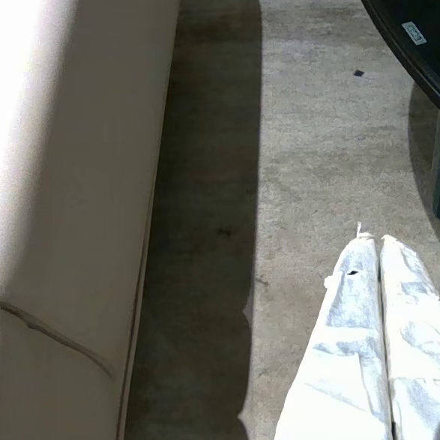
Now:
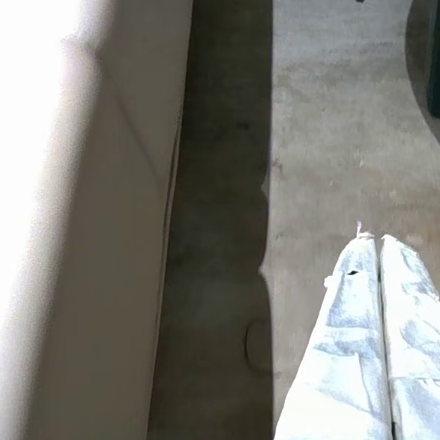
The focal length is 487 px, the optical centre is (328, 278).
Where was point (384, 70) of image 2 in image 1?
[385, 160]
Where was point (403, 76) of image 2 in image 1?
[406, 168]
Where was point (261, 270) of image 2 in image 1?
[241, 417]
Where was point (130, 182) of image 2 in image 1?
[57, 423]
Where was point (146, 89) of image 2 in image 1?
[86, 276]
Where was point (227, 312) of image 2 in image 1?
out of view
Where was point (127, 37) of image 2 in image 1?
[50, 244]
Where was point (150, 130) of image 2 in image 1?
[93, 321]
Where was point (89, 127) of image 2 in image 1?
out of view
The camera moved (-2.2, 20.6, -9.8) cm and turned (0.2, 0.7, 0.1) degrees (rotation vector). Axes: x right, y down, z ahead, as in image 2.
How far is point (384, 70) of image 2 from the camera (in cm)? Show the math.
Match in image 1: (385, 160)
Lens distortion: small
Corrected for the turn = (385, 160) rotated by (-0.2, -0.7, -0.1) degrees = (379, 162)
Disparity in y = 162 - 70 = 92 px
Pixels from centre = 162 - 278 = -116 px
Depth = (focal length * move down - pixels from centre * move ahead) / disparity = (487 * 20.6 - (-116) * (-9.8)) / 92 = (10032.2 - 1136.8) / 92 = 8895.4 / 92 = 96.7 cm
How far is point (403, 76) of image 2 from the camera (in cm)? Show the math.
Match in image 1: (406, 168)
Lens distortion: small
Corrected for the turn = (406, 168) rotated by (-0.2, -0.7, -0.1) degrees = (400, 170)
Disparity in y = 170 - 76 = 94 px
Pixels from centre = 170 - 278 = -108 px
Depth = (focal length * move down - pixels from centre * move ahead) / disparity = (487 * 20.6 - (-108) * (-9.8)) / 94 = (10032.2 - 1058.4) / 94 = 8973.8 / 94 = 95.5 cm
